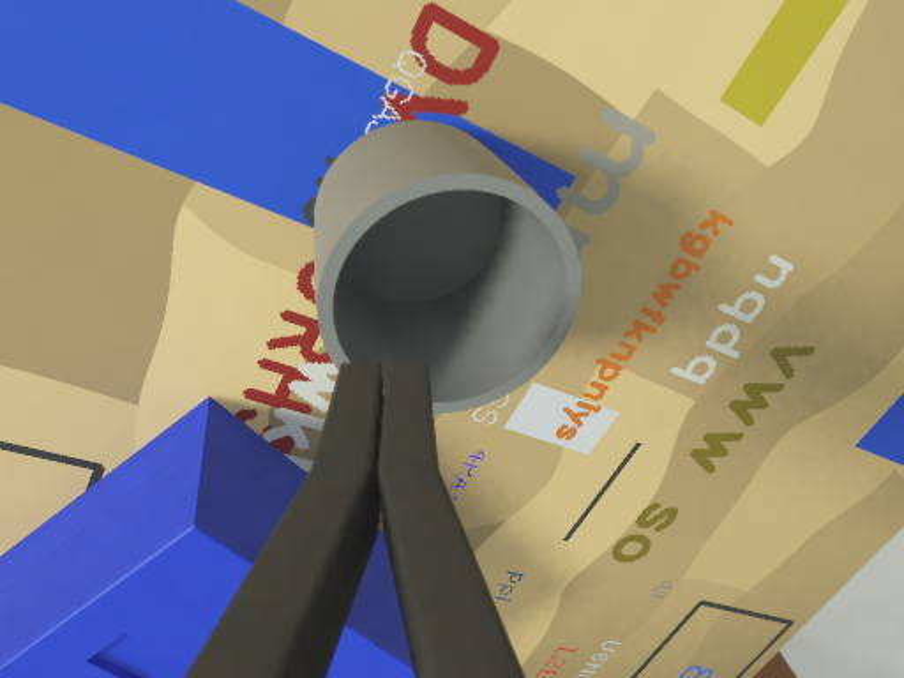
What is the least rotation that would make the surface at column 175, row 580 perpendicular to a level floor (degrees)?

90°

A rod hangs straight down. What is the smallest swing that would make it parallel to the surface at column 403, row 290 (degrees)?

90°

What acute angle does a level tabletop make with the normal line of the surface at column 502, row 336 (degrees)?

2°

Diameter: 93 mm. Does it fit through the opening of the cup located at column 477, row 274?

no

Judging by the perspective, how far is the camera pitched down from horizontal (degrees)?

56°

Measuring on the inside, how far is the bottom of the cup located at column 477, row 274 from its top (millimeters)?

53 mm

